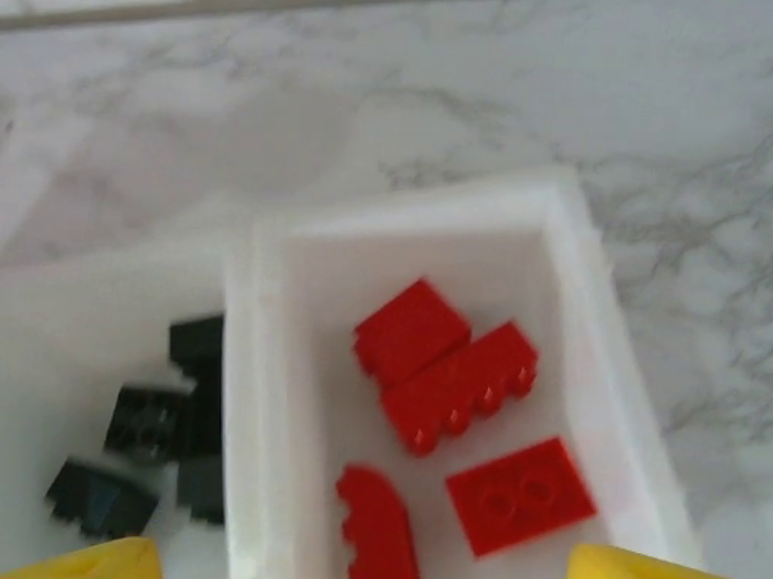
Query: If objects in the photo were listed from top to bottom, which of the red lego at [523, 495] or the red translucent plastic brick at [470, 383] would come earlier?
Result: the red translucent plastic brick
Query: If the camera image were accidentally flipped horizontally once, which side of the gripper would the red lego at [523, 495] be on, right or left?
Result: left
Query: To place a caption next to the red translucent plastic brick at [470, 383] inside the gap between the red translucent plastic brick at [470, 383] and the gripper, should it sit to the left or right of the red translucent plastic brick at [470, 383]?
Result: left
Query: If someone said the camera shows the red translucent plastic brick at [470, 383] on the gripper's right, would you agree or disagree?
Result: agree
